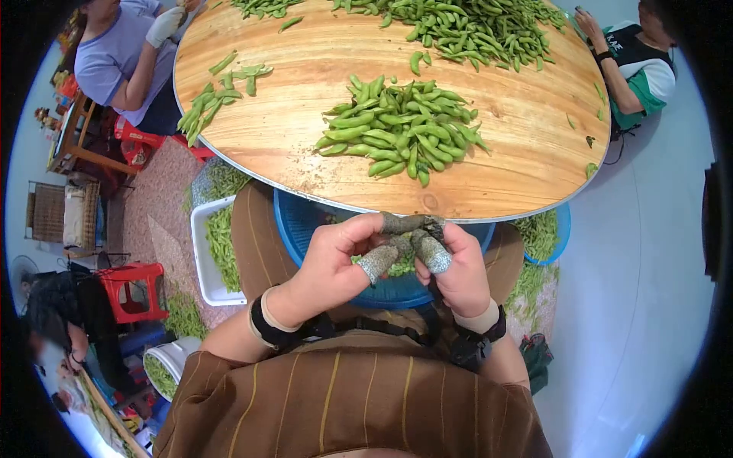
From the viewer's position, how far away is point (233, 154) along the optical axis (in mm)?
277

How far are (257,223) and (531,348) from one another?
1460 mm

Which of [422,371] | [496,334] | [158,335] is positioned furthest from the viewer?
[158,335]

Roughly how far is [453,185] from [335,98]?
0.19m

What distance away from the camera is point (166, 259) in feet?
3.35

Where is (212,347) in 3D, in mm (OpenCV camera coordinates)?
(-205, 169, 237)

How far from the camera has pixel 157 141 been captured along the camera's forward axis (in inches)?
41.31

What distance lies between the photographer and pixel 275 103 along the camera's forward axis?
28.1cm

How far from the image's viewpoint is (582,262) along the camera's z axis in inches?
30.11

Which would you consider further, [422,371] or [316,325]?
[316,325]

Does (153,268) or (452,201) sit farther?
(153,268)

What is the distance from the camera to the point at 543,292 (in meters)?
0.99

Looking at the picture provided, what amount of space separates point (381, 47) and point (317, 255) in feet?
1.03

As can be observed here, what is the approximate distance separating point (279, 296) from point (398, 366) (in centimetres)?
13.5

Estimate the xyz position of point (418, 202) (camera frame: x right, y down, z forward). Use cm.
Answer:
(6.4, -2.4, 26.9)

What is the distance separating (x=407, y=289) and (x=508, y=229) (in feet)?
0.76

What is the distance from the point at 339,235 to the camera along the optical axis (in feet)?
0.67

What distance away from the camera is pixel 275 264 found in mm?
391

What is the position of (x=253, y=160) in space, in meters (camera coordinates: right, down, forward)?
(-0.144, -0.082, 0.276)

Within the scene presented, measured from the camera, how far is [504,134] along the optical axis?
10.82 inches

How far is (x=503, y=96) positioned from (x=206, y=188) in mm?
1302

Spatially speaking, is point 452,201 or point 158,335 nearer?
point 452,201

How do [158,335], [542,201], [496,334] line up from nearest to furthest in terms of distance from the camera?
1. [496,334]
2. [542,201]
3. [158,335]
